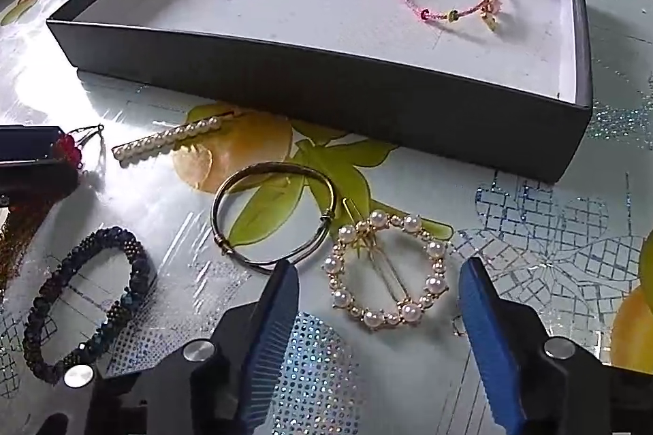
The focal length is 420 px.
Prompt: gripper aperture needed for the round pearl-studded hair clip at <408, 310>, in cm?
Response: 3.9 centimeters.

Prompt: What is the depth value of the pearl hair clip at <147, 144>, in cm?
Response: 17.3 centimeters.

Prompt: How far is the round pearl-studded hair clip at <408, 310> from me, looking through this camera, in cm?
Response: 12.3 centimeters.

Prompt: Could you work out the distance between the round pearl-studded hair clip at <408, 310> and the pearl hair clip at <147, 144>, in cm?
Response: 13.7 centimeters.

